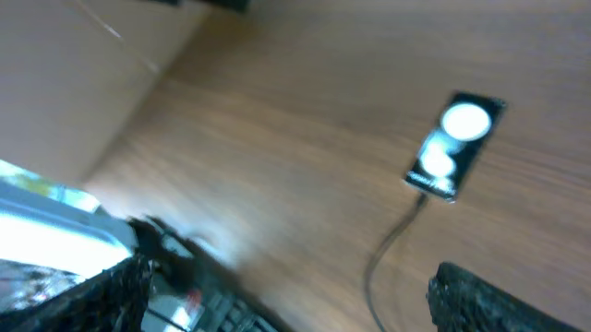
Q: To pick up the phone at [471, 114], how wide is it across?
A: 6.9 centimetres.
